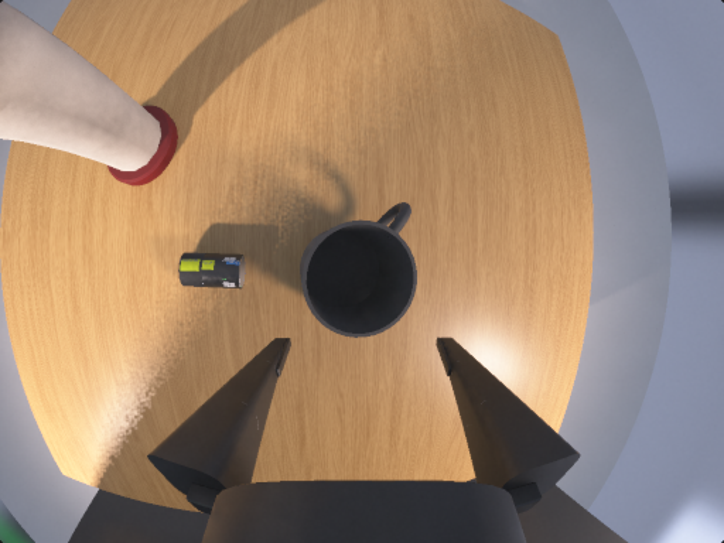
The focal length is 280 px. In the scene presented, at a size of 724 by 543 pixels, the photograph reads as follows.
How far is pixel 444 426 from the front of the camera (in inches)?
13.56

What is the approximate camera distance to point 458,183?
314mm

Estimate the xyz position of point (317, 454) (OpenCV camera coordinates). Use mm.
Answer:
(-57, 235, 303)

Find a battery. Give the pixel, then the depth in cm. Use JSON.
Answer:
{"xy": [212, 270], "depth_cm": 22.8}

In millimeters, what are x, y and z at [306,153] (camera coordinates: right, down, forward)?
(-58, -123, 270)

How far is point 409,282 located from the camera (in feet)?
0.712

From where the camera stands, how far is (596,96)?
4.772 ft

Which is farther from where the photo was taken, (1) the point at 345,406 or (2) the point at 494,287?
(2) the point at 494,287

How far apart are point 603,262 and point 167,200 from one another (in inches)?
93.58

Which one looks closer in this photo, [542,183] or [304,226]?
[304,226]

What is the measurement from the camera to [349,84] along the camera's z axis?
272 millimetres

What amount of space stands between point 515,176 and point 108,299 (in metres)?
0.542

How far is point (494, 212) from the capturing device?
33.0cm

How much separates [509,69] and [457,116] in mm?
170

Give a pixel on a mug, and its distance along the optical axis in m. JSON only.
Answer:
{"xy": [361, 275], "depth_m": 0.291}

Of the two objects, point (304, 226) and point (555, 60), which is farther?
point (555, 60)

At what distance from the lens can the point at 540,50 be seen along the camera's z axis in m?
0.339

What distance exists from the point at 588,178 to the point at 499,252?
0.943 feet

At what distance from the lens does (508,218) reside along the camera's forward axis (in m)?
0.336
